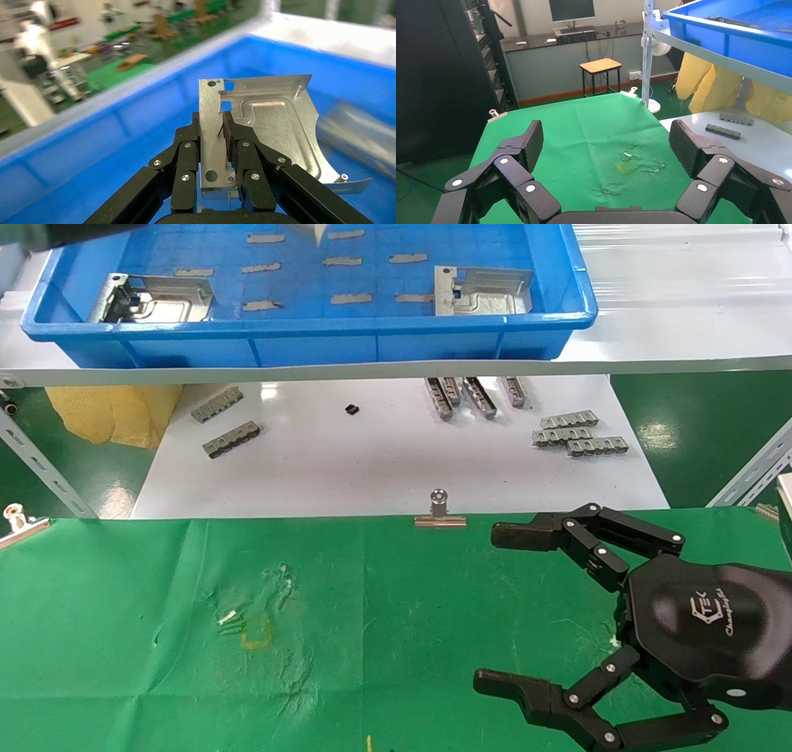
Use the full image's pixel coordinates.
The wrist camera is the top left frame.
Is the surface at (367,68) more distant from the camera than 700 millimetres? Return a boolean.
False
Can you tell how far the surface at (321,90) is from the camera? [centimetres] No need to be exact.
Roughly 34 centimetres
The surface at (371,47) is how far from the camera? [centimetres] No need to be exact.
Roughly 43 centimetres
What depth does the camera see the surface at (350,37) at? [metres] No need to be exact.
Roughly 0.47 metres
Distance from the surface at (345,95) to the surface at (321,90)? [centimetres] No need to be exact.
Roughly 4 centimetres
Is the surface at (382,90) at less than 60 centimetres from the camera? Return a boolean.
True
